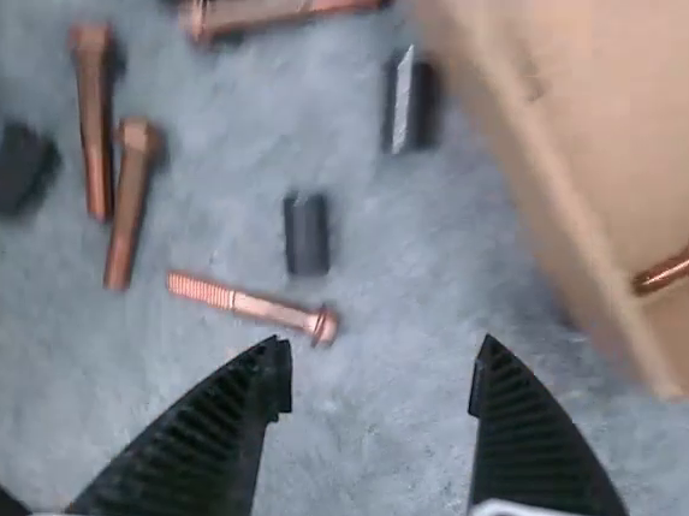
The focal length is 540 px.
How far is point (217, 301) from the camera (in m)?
0.234
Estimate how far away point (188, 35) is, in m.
0.204
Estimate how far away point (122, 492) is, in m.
0.086
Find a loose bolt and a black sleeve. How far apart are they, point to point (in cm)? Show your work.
Loose bolt: at (251, 307), depth ≈ 23.4 cm
Black sleeve: at (307, 232), depth ≈ 22.3 cm
Difference across the image ≈ 3.9 cm
Depth difference = 23.4 − 22.3 = 1.1 cm
Straight-line distance = √(difference across the image² + depth difference²) = √(3.9² + 1.1²) = 4.1 cm
